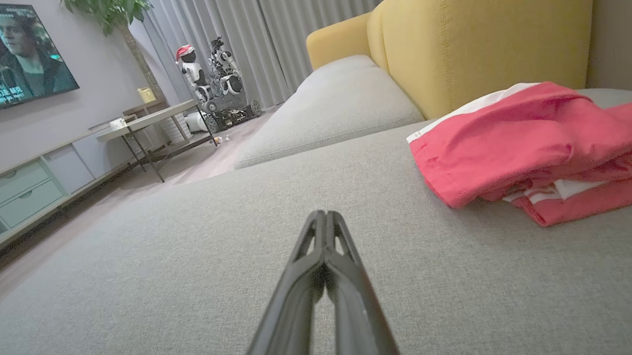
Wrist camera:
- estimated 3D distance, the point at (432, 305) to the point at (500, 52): 58.1 cm
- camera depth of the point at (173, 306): 28.1 cm
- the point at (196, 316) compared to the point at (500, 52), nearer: the point at (196, 316)
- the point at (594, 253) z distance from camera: 19.0 cm
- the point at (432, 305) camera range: 20.0 cm
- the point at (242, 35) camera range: 365.4 cm
